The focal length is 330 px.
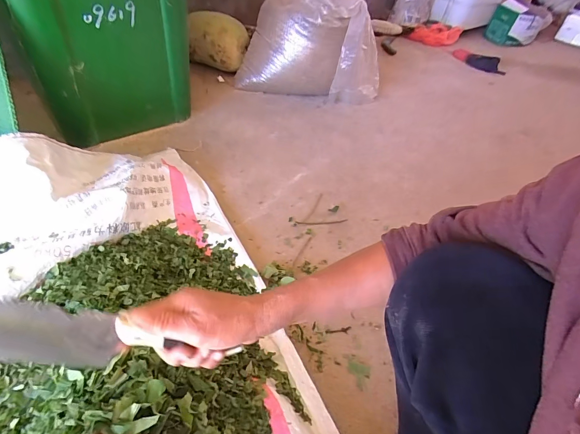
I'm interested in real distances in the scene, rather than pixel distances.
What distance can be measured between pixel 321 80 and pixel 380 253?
969 mm

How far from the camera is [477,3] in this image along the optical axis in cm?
137.7

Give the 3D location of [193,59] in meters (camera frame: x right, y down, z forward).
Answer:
(-0.376, -0.611, 1.256)

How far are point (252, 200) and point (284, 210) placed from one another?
9.1 centimetres

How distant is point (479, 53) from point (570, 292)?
1.622 metres

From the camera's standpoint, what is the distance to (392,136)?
1.122m

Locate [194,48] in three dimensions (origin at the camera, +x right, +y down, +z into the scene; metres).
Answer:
(-0.356, -0.625, 1.204)

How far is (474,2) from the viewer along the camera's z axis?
136.3 cm

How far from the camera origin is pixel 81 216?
0.645m

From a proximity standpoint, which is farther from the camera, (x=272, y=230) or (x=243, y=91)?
(x=243, y=91)

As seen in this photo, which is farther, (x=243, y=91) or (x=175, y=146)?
(x=243, y=91)

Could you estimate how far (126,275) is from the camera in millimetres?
571

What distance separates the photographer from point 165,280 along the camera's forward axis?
61.0cm

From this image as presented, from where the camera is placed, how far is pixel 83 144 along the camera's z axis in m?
0.888

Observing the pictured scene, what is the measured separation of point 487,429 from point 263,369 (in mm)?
368

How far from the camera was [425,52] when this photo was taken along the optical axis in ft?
4.947

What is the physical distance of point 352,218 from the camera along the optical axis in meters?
0.826

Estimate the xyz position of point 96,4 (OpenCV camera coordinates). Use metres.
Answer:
(-0.407, -0.445, 0.675)

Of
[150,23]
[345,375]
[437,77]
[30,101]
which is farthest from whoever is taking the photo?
[437,77]

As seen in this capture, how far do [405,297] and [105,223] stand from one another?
577 millimetres

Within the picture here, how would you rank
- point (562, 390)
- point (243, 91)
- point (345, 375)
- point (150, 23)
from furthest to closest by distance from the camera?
point (243, 91) > point (150, 23) > point (345, 375) > point (562, 390)

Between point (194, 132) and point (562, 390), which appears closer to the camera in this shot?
point (562, 390)

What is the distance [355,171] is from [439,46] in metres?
0.992
